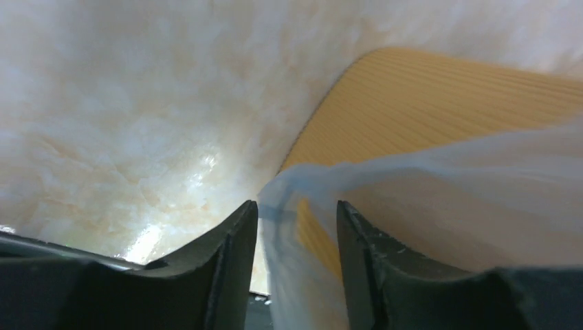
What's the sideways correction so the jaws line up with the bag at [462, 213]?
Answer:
6.2 centimeters right
